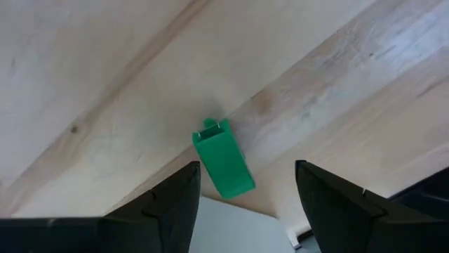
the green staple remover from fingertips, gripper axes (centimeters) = left 1; up 0; back 0
